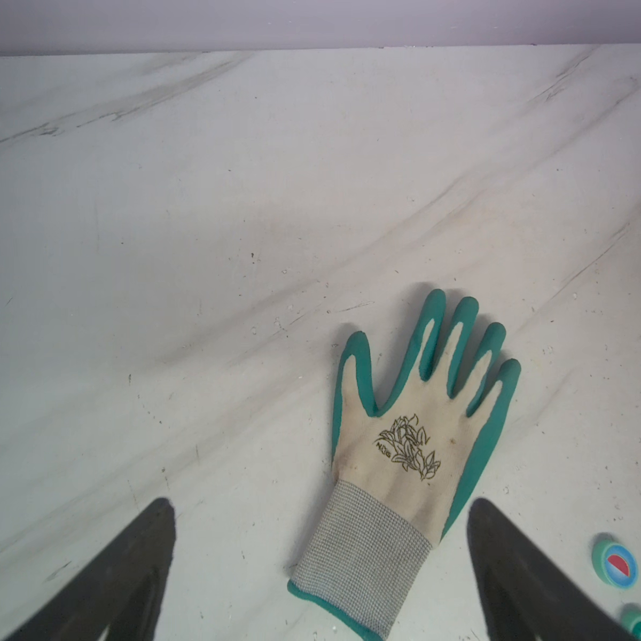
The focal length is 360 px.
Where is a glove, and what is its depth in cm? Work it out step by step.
Position in the image: (411, 452)
Edge pixels: (332, 441), (474, 486)
Apparent size = sqrt((474 - 332)^2 + (486 - 441)^2) = 149 px
Real size: about 10.2 cm
Distance from the camera = focal length * real size / apparent size = 360 * 10.2 / 149 = 24.6 cm
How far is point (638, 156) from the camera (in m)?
0.357
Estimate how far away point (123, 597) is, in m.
0.068
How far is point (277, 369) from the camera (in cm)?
27.5
